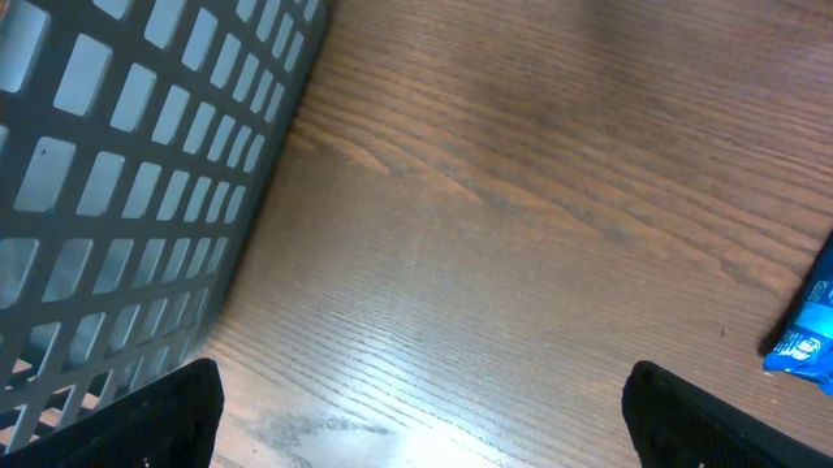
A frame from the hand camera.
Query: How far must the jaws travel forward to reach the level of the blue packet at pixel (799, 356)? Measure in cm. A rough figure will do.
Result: 13
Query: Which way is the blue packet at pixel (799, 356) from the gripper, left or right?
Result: right
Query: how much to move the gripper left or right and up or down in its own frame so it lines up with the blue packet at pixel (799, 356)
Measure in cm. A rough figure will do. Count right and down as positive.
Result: [24, 11]
